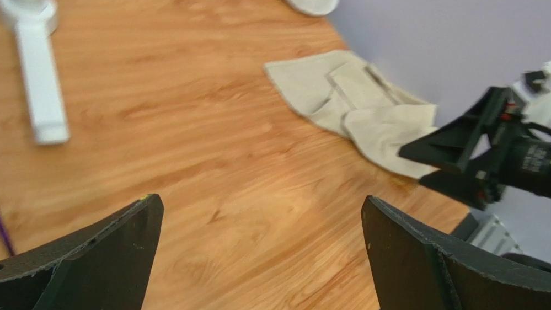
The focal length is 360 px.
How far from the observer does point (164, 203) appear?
391 mm

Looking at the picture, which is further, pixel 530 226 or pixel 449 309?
pixel 530 226

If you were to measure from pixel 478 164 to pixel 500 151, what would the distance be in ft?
0.08

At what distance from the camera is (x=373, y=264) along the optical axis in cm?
13.5

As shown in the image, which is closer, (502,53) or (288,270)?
(288,270)

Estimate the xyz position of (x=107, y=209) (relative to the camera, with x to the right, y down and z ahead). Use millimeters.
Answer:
(-170, 56, 354)

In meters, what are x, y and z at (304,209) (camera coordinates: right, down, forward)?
(0.039, 0.075, 0.492)

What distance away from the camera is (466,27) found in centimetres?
69.3

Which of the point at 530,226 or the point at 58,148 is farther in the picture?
the point at 530,226

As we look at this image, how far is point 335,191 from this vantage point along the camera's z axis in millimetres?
542

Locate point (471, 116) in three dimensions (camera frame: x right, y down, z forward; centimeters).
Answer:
(20.9, -4.1, 38.8)

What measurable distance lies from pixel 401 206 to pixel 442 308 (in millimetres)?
553

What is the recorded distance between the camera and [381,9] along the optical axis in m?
0.78

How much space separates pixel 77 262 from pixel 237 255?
0.34 meters

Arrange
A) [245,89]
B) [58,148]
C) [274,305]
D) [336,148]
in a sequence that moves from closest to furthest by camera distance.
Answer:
1. [58,148]
2. [274,305]
3. [245,89]
4. [336,148]

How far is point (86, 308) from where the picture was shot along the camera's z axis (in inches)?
3.32

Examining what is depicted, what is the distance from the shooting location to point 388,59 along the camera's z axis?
803 millimetres

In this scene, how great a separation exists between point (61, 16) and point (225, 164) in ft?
0.93

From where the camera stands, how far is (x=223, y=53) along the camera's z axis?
22.66 inches

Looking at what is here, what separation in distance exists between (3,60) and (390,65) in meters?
0.70

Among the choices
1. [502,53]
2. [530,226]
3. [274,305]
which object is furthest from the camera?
[530,226]

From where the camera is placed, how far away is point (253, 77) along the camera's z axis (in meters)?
0.58

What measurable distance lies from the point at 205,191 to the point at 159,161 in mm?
64
